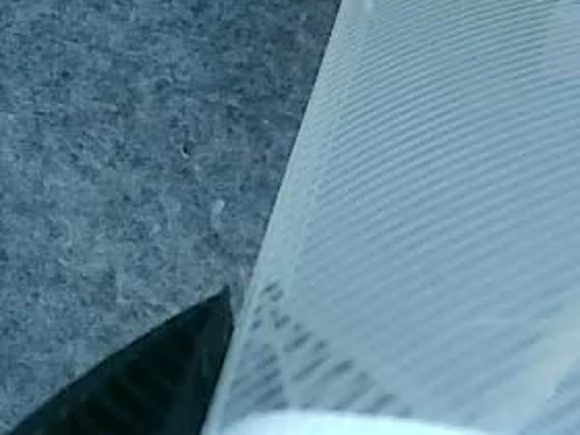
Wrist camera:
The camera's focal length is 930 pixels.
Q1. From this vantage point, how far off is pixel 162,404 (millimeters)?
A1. Close to 110mm.

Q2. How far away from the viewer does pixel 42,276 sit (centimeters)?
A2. Roughly 25.8cm.

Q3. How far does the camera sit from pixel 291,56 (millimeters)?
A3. The camera is 253mm from pixel 291,56.

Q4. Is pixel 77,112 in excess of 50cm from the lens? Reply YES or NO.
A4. NO

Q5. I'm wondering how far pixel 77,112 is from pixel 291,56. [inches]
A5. Close to 2.3in.

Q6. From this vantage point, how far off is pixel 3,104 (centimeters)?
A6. I'd say 24.9cm.

